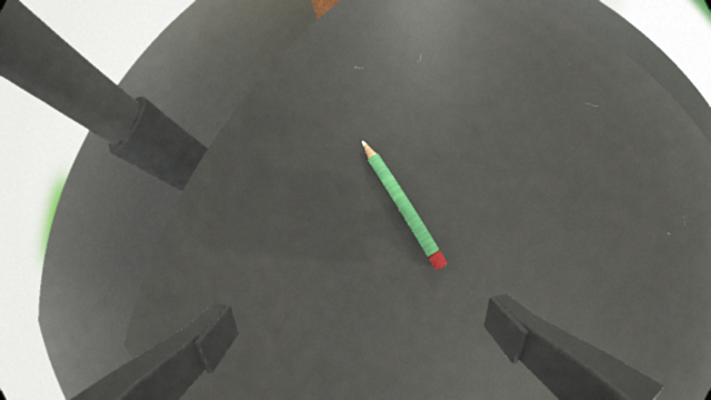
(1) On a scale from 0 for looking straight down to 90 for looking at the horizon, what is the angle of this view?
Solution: about 20 degrees
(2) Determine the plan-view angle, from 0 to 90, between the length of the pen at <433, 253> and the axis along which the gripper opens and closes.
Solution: about 64 degrees
